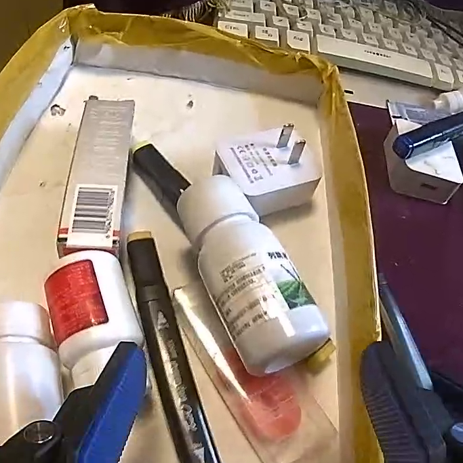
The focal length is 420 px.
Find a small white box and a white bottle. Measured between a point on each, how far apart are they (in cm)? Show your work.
Small white box: at (429, 175), depth ≈ 23.7 cm
White bottle: at (274, 322), depth ≈ 13.8 cm
Difference in the image plane ≈ 12.3 cm
Depth difference = 23.7 - 13.8 = 9.9 cm
Straight-line distance = √(difference in the image plane² + depth difference²) = √(12.3² + 9.9²) = 15.8 cm
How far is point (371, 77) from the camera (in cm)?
31.0
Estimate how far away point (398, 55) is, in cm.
30.2
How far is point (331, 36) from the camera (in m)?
0.297
